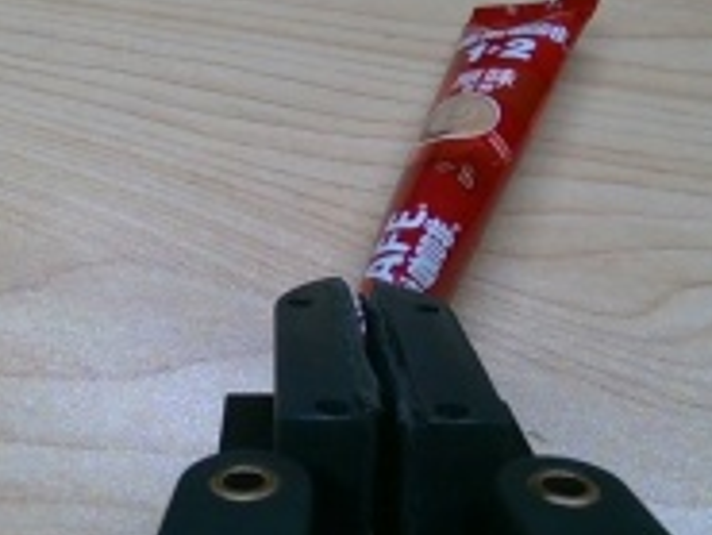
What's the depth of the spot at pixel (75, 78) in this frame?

17.5cm

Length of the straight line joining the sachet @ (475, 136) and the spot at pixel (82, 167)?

7.4cm

